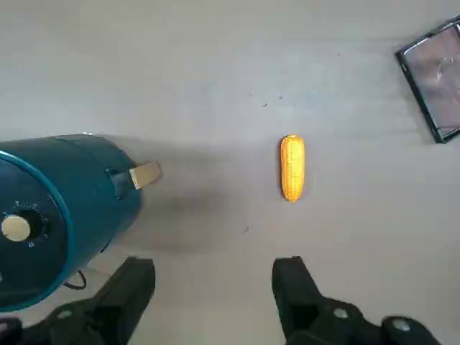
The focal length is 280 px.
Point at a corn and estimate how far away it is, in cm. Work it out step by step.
Location: (292, 146)
Edge pixels: (292, 135), (292, 201)
Apparent size = 201 - 135 = 66 px
Real size ≈ 13.5 cm
Depth = focal length × real size / apparent size = 280 × 13.5 / 66 = 57.3 cm
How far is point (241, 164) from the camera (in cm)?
58.1
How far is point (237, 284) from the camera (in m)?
0.626
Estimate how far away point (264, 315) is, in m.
0.640
